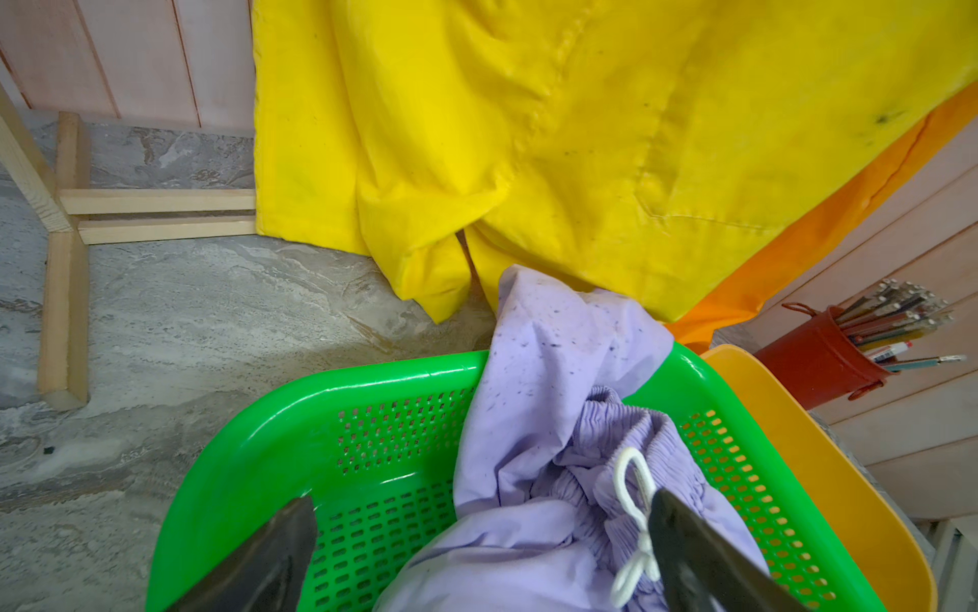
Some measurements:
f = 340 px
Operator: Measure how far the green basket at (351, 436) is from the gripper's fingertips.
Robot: 0.133 metres.
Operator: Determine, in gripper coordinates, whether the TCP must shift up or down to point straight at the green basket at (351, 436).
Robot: Down.
